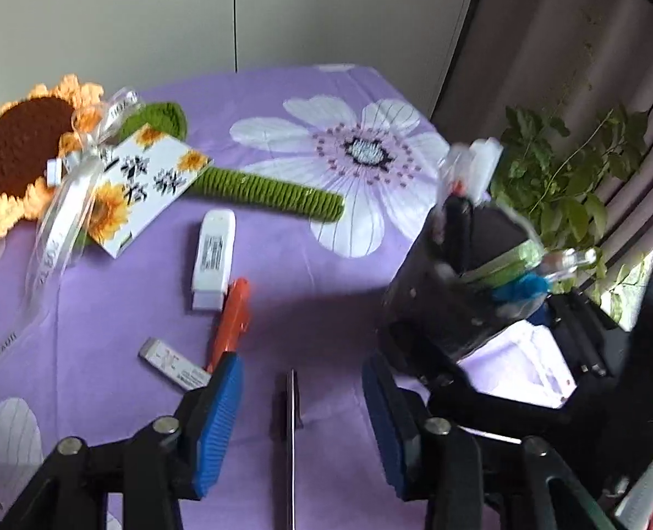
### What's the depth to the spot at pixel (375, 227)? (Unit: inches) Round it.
Around 11 inches.

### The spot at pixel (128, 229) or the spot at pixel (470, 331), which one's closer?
The spot at pixel (470, 331) is in front.

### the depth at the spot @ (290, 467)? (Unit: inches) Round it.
Its depth is about 6 inches.

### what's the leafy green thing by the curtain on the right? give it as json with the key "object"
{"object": "plant"}

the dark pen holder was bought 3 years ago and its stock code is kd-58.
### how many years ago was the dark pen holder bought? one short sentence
it was bought 3 years ago.

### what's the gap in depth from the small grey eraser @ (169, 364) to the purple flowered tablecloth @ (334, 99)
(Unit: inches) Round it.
Close to 8 inches.

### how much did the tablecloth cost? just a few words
can't tell from the photo

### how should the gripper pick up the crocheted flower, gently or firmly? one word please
gently

